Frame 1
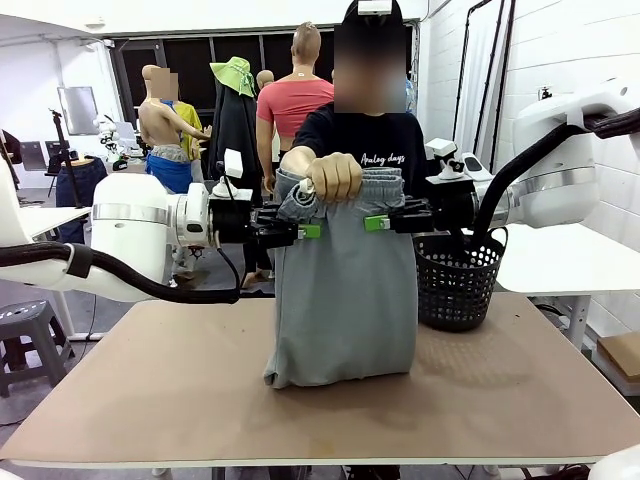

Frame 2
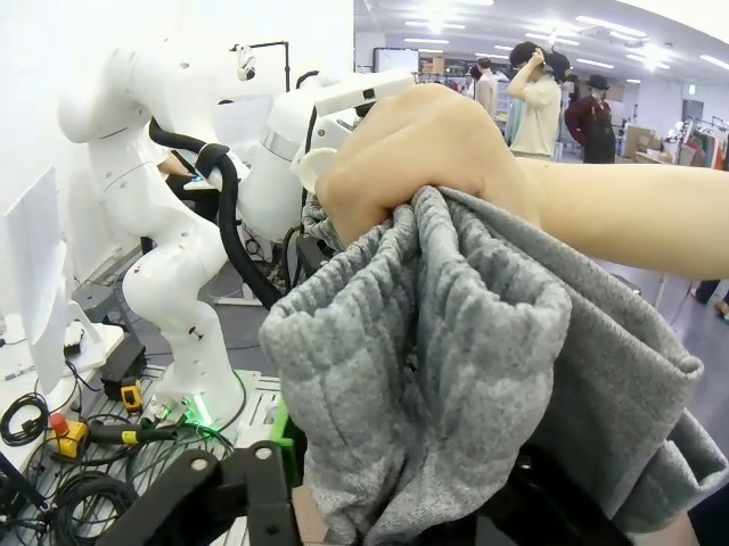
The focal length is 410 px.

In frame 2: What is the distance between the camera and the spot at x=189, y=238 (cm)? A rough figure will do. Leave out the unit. 69
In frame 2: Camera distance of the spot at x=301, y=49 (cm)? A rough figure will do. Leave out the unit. 366
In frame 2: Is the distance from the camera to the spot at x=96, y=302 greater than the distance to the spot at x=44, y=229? yep
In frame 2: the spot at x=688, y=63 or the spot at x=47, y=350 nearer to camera spot at x=47, y=350
